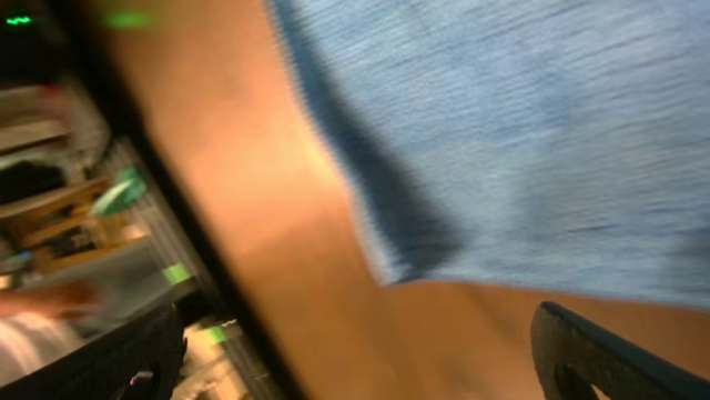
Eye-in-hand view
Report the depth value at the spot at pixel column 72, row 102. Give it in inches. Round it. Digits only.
11
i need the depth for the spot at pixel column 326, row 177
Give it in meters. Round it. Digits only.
0.19
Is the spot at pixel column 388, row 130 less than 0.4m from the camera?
Yep
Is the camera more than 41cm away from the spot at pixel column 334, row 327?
Nope
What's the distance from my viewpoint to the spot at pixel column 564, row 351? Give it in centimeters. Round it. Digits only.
8
